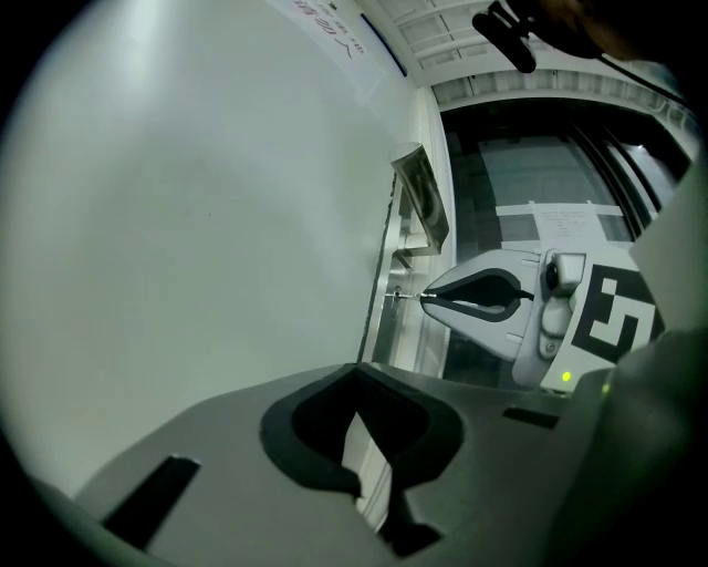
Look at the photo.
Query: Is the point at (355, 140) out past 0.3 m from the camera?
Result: no
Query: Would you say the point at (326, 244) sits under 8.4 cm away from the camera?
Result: no
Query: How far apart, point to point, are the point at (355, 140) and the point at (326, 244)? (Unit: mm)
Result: 128 mm
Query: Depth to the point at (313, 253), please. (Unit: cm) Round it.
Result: 12 cm
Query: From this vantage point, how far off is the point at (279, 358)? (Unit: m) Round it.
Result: 0.10 m
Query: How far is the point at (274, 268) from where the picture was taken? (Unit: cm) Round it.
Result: 9 cm
